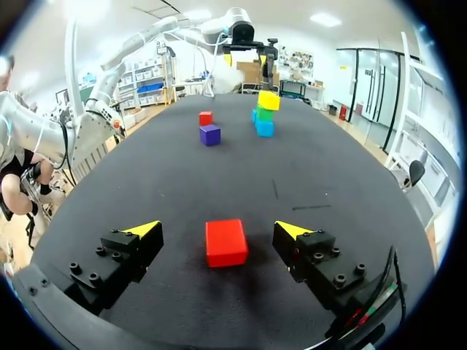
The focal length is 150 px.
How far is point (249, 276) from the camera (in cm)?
10.4
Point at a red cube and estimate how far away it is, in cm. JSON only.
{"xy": [226, 240], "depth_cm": 10.4}
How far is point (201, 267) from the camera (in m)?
0.111
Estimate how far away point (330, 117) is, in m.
3.310
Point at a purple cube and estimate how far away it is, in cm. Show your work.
Pixel: (209, 133)
Endpoints: (200, 135), (220, 135)
Span in the image = 220 - 200 = 20 px
True span ≈ 3.7 cm
Depth = focal length · true span / span in the image = 150 · 3.7 / 20 = 27.8 cm
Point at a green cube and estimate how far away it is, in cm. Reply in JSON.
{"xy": [263, 114], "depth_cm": 31.2}
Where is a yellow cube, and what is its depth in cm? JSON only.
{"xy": [268, 100], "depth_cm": 28.6}
